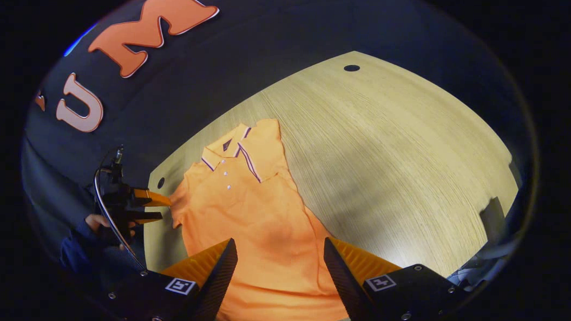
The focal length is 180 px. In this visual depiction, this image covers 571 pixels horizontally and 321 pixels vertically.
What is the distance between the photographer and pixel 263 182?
0.35 m

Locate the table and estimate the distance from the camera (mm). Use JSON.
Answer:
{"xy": [404, 149], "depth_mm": 280}

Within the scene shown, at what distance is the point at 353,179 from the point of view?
295mm

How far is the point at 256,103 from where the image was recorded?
550 mm

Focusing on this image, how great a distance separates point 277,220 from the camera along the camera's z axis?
297mm

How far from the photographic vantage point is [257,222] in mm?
307

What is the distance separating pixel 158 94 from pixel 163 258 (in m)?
0.59

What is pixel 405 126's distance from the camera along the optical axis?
0.30 metres

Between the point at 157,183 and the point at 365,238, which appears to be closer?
the point at 365,238

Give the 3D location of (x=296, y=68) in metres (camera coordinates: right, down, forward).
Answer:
(0.045, -0.384, 0.555)

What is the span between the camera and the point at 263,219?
30.7 centimetres

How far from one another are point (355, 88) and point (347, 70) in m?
0.12

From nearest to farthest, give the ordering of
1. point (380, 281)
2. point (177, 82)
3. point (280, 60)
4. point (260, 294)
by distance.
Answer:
point (380, 281)
point (260, 294)
point (177, 82)
point (280, 60)

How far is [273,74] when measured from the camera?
1.792ft

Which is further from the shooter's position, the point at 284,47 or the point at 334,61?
the point at 334,61

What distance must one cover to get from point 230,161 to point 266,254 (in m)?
0.27

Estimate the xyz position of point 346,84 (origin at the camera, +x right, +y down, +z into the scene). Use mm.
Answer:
(178, -252, 438)

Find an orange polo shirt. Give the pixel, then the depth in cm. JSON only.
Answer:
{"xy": [257, 226], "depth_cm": 30.3}

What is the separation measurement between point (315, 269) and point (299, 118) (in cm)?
37.9
